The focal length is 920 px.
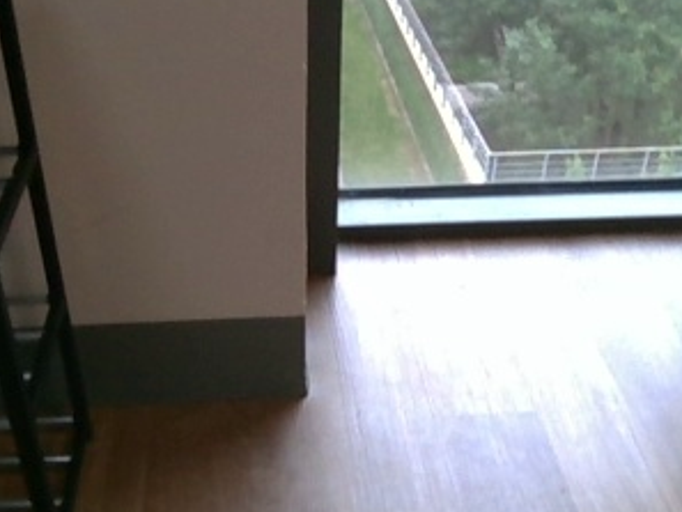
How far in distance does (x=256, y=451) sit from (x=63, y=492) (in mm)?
201

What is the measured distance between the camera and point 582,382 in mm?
1074

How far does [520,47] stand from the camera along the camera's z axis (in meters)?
1.250

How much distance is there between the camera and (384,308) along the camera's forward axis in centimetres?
117.5

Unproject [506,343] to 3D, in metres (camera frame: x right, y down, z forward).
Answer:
(0.200, 0.107, 1.128)

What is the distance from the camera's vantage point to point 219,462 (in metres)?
0.938

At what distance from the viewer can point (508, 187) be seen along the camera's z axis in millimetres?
1357

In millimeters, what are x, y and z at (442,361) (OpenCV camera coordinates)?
(118, 125, 1093)

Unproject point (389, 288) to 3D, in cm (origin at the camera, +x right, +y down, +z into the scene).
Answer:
(6.2, 4.3, 121.4)

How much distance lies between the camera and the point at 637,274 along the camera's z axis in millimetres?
1268

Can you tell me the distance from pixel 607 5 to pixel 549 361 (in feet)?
1.592

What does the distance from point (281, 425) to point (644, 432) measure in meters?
0.395

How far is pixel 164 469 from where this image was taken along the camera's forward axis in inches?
36.37

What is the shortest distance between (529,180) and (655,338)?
12.69 inches

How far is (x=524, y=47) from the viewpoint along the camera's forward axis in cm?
125.1

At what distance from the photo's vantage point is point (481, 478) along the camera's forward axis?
3.092ft
